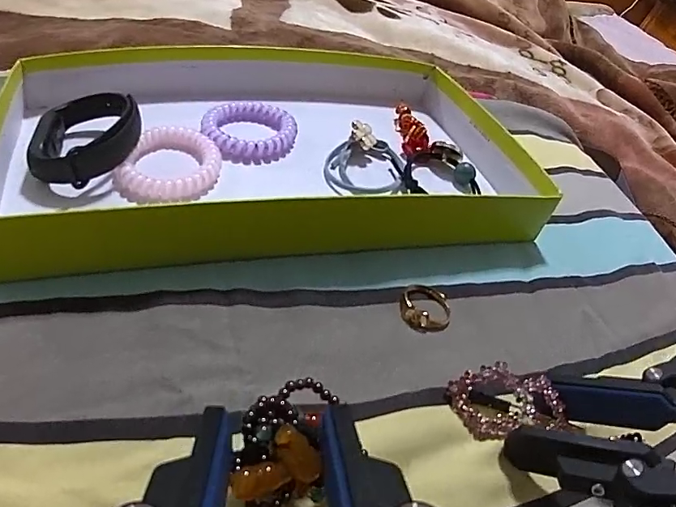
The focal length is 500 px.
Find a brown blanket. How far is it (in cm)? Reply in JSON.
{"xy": [656, 121], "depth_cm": 68.3}
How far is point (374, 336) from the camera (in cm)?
18.5
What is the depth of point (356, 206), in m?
0.192
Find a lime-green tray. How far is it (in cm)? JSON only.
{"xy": [21, 231], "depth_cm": 15.8}
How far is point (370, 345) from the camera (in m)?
0.181
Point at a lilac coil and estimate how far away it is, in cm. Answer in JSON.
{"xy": [241, 151], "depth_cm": 24.2}
